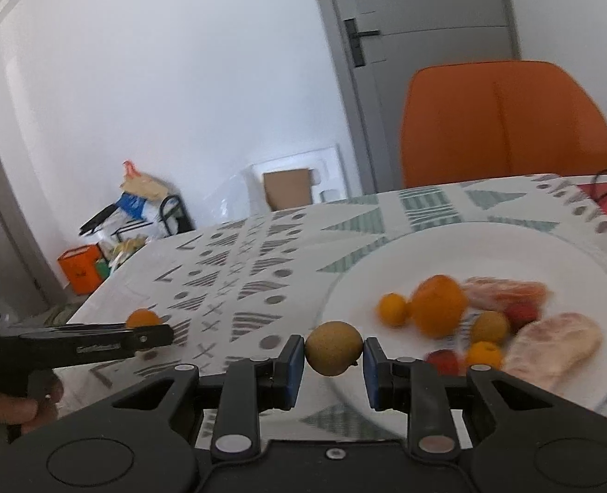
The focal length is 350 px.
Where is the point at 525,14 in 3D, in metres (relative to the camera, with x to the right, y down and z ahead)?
(0.914, -1.028, 1.012)

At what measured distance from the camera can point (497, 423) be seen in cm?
5.5

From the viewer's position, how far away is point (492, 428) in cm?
5.6

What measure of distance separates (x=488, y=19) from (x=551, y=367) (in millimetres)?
1659

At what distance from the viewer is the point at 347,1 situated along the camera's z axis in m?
1.271

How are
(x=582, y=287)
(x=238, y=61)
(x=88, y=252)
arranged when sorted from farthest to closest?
(x=88, y=252) → (x=238, y=61) → (x=582, y=287)

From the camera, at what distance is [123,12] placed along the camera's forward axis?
1.402 metres

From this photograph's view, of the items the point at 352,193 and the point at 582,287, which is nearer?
the point at 582,287

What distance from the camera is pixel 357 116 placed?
1.538 meters

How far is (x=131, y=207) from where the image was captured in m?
1.751

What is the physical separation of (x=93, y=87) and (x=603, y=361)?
2.329 meters

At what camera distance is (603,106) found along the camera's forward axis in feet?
2.326

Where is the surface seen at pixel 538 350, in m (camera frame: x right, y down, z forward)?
(0.136, 0.060, 0.161)

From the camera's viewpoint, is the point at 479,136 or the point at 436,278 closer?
the point at 436,278

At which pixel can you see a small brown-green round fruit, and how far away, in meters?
(334,348), 0.125 meters

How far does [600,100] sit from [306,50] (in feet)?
4.056

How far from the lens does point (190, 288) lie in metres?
0.392

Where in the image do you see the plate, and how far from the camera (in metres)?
[605,289], 0.164 metres

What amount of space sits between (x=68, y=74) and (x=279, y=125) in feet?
4.805
